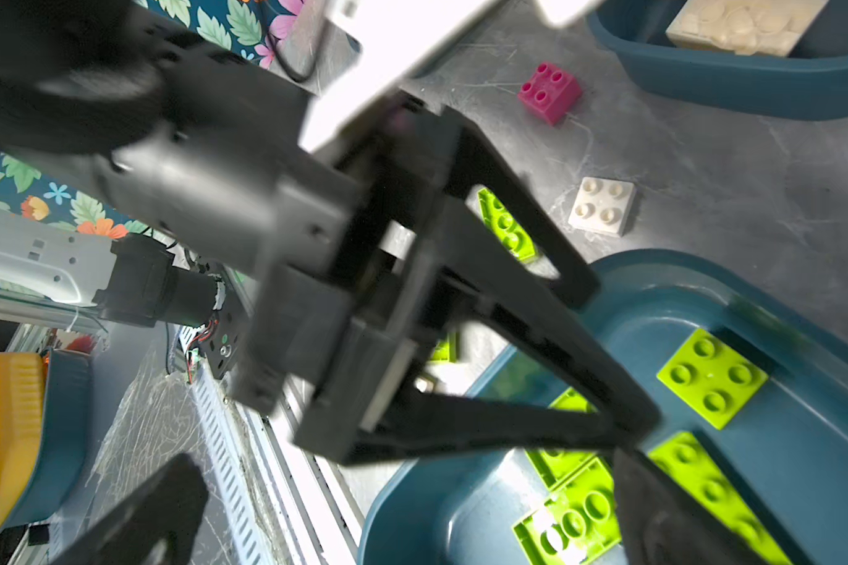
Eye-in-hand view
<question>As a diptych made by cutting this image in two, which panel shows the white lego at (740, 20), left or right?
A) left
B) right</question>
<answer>B) right</answer>
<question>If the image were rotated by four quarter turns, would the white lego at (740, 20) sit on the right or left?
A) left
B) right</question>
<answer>B) right</answer>
